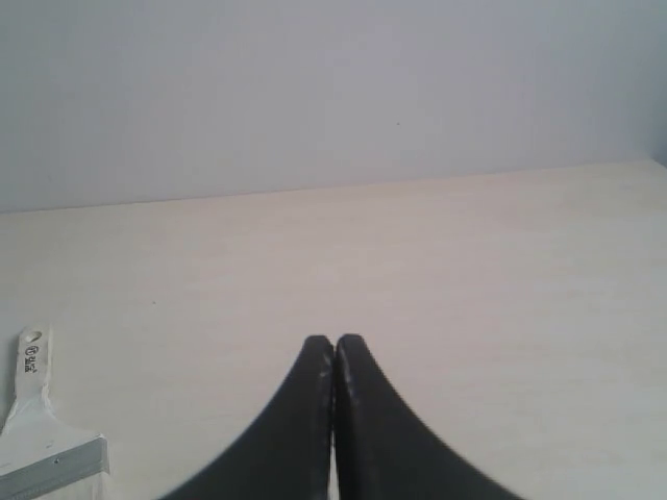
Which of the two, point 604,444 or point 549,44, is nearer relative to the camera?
point 604,444

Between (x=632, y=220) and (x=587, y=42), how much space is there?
212 millimetres

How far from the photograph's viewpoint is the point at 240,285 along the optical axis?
1.627 feet

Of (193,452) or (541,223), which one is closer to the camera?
(193,452)

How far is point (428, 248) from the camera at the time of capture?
0.534 m

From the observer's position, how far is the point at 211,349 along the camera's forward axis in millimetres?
421

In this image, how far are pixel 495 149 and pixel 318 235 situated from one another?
0.880 ft

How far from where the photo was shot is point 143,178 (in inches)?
26.35

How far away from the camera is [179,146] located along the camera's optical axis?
2.124ft

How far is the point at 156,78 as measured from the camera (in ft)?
1.978

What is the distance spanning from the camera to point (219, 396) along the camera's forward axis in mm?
377

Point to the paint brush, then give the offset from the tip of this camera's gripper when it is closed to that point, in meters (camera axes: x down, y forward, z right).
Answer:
(36, 427), offset (0.102, 0.236, -0.204)

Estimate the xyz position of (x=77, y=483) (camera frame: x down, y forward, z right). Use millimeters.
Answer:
(157, 320, -157)

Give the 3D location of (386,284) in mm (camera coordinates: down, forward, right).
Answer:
(51, 482, 51)

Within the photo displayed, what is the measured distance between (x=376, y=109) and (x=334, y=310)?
0.285 m

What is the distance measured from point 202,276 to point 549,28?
0.472 meters

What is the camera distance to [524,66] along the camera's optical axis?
610mm

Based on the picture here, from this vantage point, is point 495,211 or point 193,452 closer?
point 193,452
